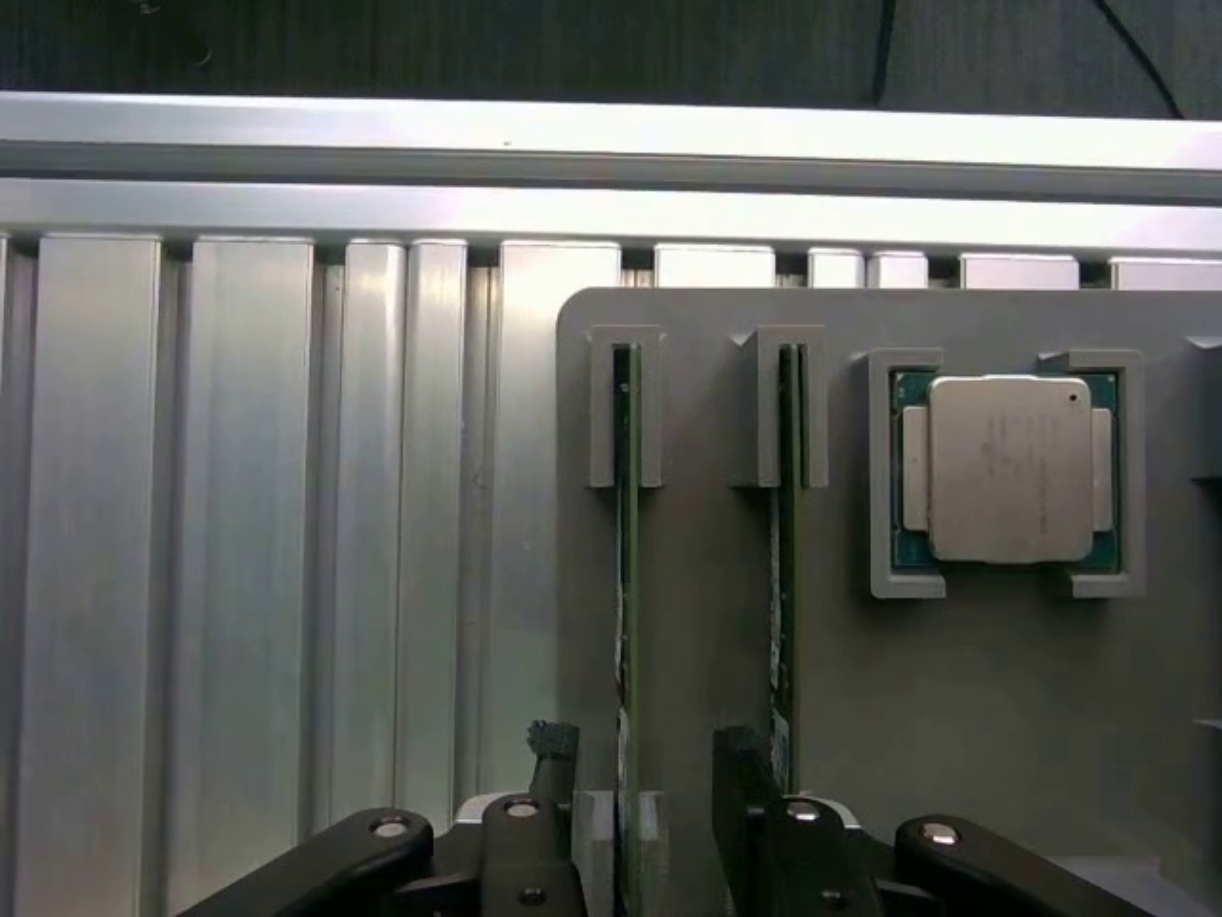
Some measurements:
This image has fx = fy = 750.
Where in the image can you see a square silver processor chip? [1007, 470]
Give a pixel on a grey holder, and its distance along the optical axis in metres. [699, 574], 0.18 metres
